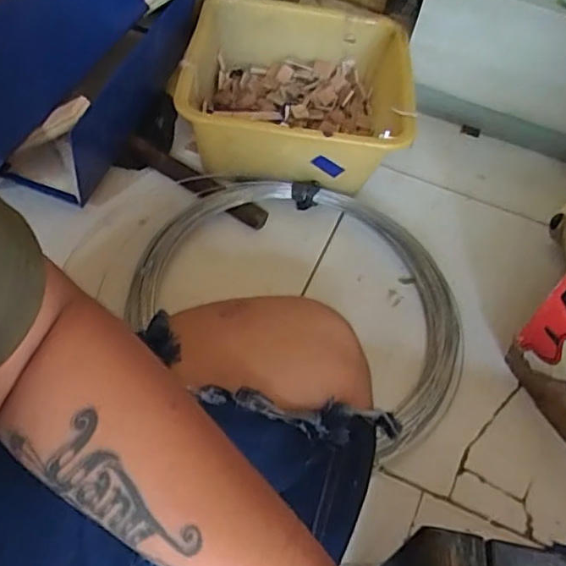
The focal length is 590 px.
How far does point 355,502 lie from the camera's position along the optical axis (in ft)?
1.387

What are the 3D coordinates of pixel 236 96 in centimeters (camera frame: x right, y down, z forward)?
(-6.5, -25.6, 80.2)

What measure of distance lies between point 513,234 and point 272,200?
1.027 ft

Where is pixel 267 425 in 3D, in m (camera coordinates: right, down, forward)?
(-0.010, 0.090, 0.383)

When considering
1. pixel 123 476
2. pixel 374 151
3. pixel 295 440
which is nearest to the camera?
pixel 123 476

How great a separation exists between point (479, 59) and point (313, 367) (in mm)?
543

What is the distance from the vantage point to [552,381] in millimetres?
582

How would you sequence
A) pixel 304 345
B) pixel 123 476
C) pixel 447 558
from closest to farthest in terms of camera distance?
pixel 123 476
pixel 447 558
pixel 304 345

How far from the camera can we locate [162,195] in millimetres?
700

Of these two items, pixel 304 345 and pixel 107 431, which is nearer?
pixel 107 431

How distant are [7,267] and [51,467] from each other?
0.322 ft

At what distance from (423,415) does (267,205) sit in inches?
11.68

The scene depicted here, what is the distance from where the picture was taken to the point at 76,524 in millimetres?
350

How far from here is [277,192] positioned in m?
0.710

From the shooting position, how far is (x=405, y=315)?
2.171ft

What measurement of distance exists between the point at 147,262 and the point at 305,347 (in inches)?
9.95

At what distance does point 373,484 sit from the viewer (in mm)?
552

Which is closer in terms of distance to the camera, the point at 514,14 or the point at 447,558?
the point at 447,558

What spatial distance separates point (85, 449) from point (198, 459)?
0.170ft

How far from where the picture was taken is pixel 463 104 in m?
0.826

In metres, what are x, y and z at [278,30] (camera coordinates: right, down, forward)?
(-0.006, -0.343, 0.794)

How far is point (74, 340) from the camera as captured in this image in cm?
28.6

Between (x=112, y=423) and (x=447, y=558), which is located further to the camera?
(x=447, y=558)
